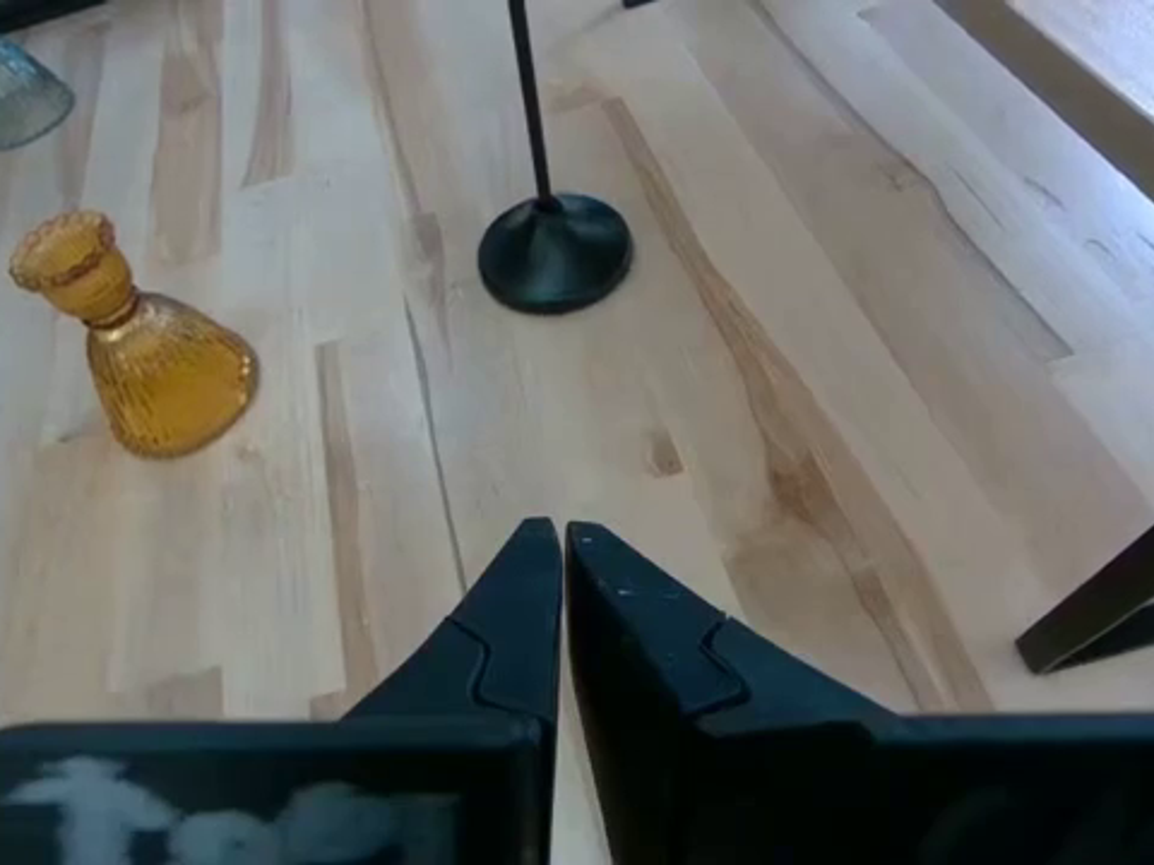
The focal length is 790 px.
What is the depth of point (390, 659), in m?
0.26
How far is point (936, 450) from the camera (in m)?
0.27
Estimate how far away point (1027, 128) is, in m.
0.34
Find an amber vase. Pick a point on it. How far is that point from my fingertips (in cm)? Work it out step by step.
Where the fingertips would meet: pixel (576, 567), depth ~ 10.9 cm
Amber vase: pixel (171, 364), depth ~ 31.3 cm
Forward = object depth - fingertip depth = 31.3 - 10.9 = 20.4 cm
Right of the fingertips ~ -14.2 cm
Down from the fingertips ~ -4.6 cm
Straight-line distance = sqrt(forward**2 + right**2 + down**2) = sqrt(20.4**2 + (-14.2)**2 + (-4.6)**2) = 25.3 cm
